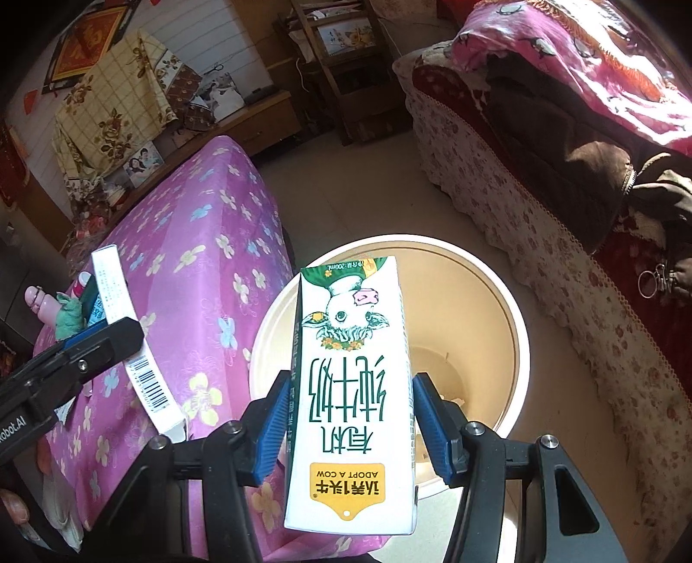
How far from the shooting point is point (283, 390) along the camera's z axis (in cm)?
9.9

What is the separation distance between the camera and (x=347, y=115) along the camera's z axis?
1.04 meters

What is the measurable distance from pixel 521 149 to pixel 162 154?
183.8cm

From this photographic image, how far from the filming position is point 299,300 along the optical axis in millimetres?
119

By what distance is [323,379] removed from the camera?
0.10 meters

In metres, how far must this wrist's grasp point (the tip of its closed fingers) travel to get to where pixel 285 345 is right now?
0.18

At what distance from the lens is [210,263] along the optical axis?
25.8 cm

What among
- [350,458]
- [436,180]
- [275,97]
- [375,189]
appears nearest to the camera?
[350,458]

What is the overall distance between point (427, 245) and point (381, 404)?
8.63 inches

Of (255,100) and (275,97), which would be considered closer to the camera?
(275,97)

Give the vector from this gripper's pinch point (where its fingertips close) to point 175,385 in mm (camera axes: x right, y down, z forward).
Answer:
(-136, 25, 37)

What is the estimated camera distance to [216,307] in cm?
23.0

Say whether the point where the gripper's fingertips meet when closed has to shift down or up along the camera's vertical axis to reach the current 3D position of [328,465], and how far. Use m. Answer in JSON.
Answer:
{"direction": "down", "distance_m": 0.018}

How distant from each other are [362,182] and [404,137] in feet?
1.44

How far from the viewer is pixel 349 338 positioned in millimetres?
104

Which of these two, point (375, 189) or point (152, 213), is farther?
point (375, 189)

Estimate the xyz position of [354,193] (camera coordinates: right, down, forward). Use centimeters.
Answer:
(1.4, -43.4, 97.1)

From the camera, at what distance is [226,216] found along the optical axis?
0.35 m

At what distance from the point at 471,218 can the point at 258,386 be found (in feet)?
2.49

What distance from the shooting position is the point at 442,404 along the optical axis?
8.8 centimetres

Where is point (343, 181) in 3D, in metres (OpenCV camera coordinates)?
(-0.031, -0.528, 1.046)

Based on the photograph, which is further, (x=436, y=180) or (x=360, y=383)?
(x=436, y=180)

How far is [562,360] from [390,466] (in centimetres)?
60.0

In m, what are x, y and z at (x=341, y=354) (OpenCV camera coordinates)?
(-0.003, 0.019, 0.101)

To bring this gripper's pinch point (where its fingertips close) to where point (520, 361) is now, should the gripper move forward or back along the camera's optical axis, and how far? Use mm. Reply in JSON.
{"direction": "forward", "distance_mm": 51}

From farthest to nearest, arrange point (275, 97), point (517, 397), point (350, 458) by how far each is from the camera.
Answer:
point (275, 97) → point (517, 397) → point (350, 458)

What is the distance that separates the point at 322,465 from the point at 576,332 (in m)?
0.61
